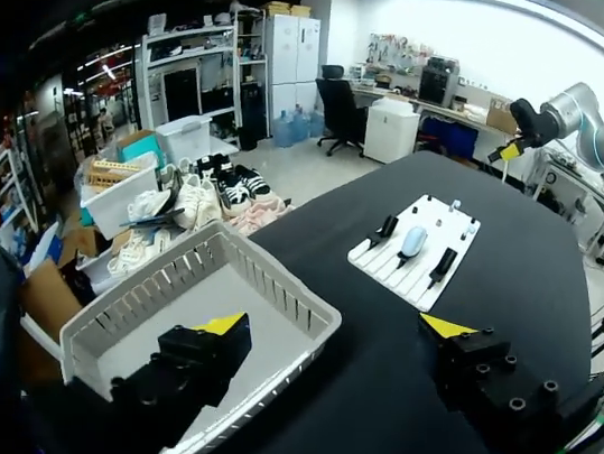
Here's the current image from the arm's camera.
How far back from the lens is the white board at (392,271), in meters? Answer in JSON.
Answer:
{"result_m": 0.343}
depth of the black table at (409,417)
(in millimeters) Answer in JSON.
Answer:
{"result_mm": 176}
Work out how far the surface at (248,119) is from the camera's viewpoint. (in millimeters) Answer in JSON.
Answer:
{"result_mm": 2984}
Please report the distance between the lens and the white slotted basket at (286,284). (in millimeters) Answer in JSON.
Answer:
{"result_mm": 262}
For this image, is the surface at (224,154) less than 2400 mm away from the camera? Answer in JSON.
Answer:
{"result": true}
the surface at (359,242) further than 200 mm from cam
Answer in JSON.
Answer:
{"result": true}
